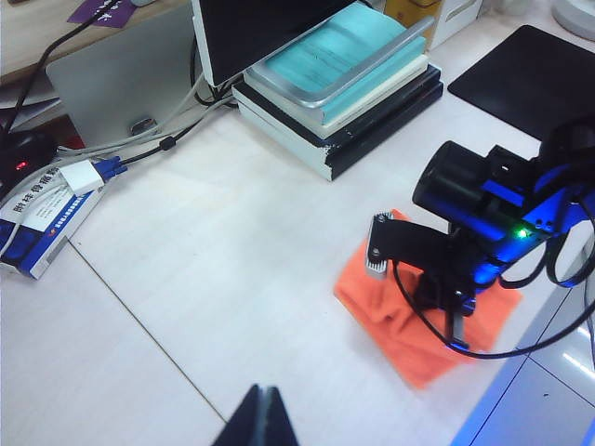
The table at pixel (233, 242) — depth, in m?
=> 0.564
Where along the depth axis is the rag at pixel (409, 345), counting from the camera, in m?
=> 0.481
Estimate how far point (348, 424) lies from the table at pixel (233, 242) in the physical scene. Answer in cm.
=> 26.2
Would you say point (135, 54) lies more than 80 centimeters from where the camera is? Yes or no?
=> no
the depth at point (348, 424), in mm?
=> 440
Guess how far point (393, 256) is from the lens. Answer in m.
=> 0.415
